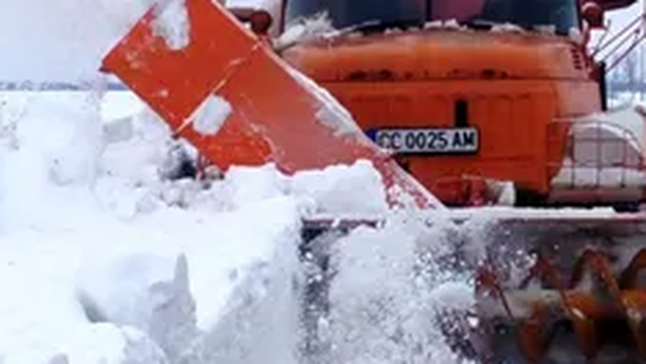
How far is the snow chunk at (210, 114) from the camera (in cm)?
581.6
